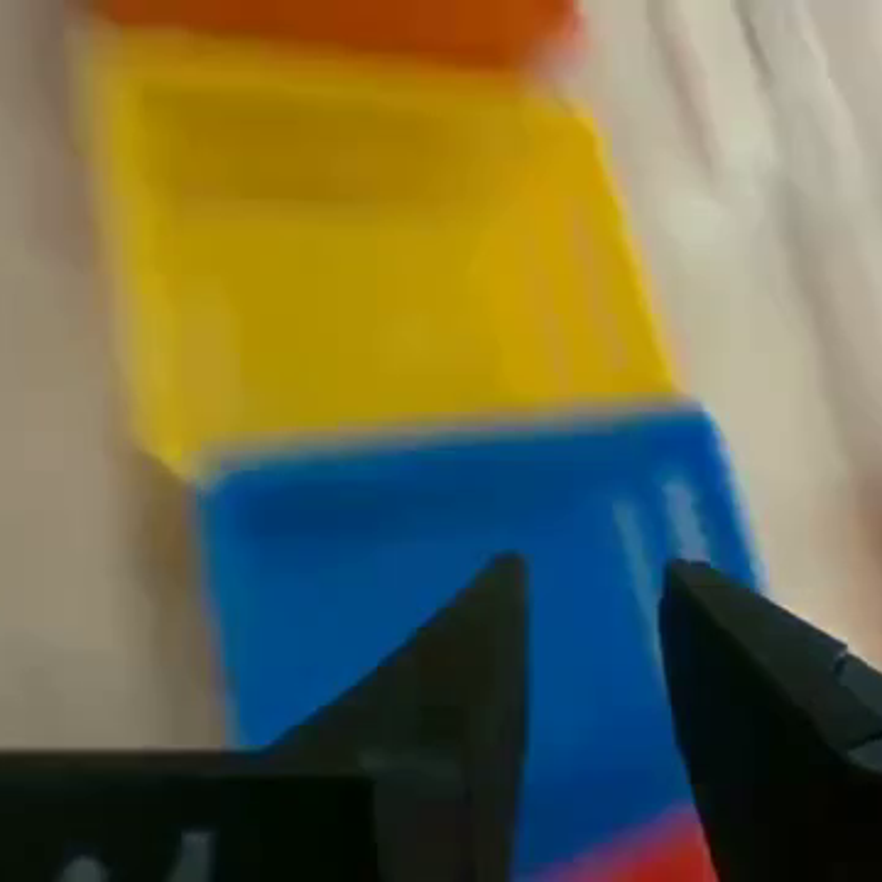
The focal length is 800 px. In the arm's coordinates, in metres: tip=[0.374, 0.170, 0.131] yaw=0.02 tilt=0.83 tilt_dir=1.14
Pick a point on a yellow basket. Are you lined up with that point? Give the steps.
Yellow basket: at (363, 246)
Going straight down, the gripper lands at: (350, 669)
Error right in the picture ≈ -0.009 m
Error up in the picture ≈ 0.142 m
Picture right, in the arm's axes = (cos(yaw), sin(yaw)) = (cos(0.02), sin(0.02)) = (1.000, 0.020)
Picture up, in the arm's axes = (-sin(yaw), cos(yaw)) = (-0.020, 1.000)
Move = error right × picture right + error up × picture up = -0.009 × (1.000, 0.020) + 0.142 × (-0.020, 1.000) = (-0.012, 0.142) m
Goal = tip + move = (0.374, 0.170) + (-0.012, 0.142) = (0.362, 0.312) m
Distance to move = √((-0.012)² + 0.142²) = 0.143 m
Lined up (within 0.02 m)? 0.143 ≥ 0.02, so no
